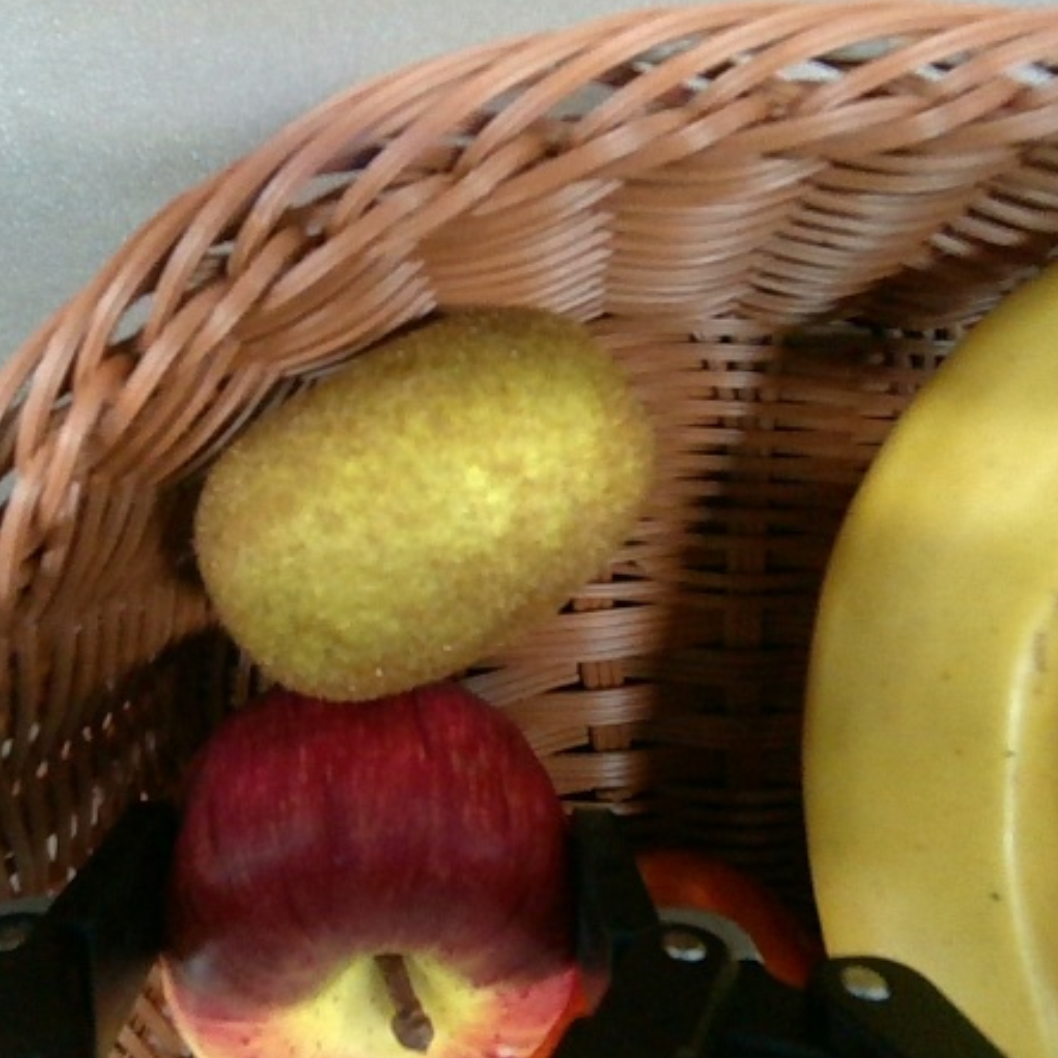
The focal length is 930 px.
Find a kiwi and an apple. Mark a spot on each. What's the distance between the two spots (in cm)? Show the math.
Kiwi: at (425, 503), depth ≈ 11.3 cm
Apple: at (370, 878), depth ≈ 12.9 cm
Offset across the image ≈ 5.2 cm
Depth offset = 12.9 − 11.3 = 1.6 cm
Total distance = √(offset across the image² + depth offset²) = √(5.2² + 1.6²) = 5.4 cm
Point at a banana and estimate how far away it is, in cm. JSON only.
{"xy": [1023, 480], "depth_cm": 12.5}
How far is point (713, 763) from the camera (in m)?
0.199
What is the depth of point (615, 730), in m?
0.193
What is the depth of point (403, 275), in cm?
12.2
